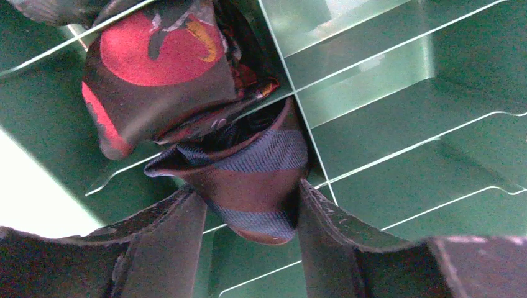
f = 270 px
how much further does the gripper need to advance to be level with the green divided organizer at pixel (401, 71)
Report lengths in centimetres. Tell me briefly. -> About 9.3cm along the axis.
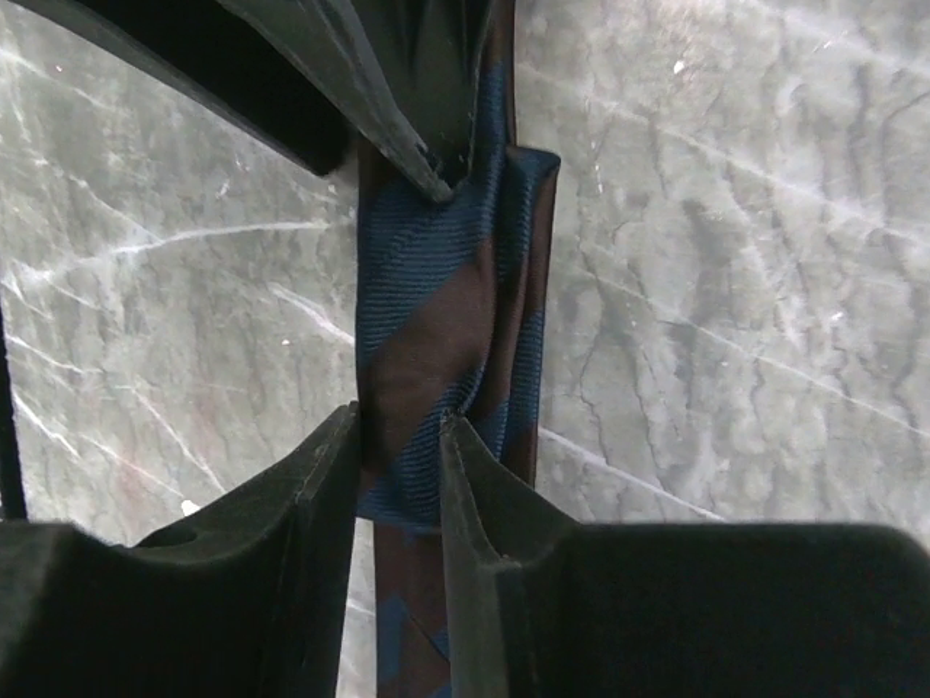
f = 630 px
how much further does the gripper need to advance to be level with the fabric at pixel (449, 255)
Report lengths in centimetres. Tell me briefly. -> About 2.2cm along the axis.
